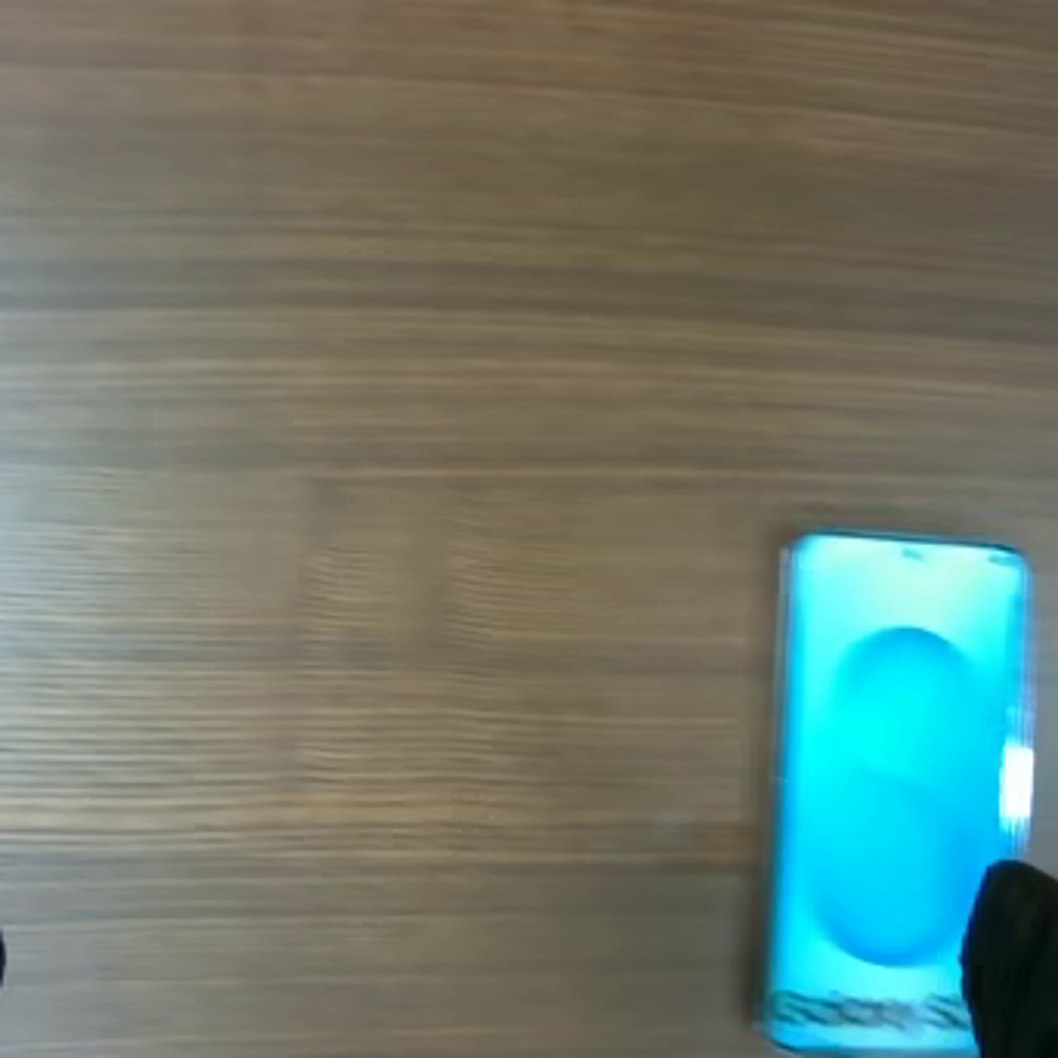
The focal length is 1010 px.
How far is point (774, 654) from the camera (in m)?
0.288
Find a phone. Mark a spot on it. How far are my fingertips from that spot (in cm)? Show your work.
Where the fingertips would meet: at (483, 915), depth ≈ 9.5 cm
Phone: at (907, 747), depth ≈ 28.2 cm
Ahead = object depth − fingertip depth = 28.2 − 9.5 = 18.7 cm
Right of the fingertips ≈ 11.8 cm
Down from the fingertips ≈ 1.9 cm
Straight-line distance = √(ahead² + right² + down²) = √(18.7² + 11.8² + 1.9²) = 22.2 cm
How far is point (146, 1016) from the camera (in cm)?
26.4
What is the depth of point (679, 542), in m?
0.286
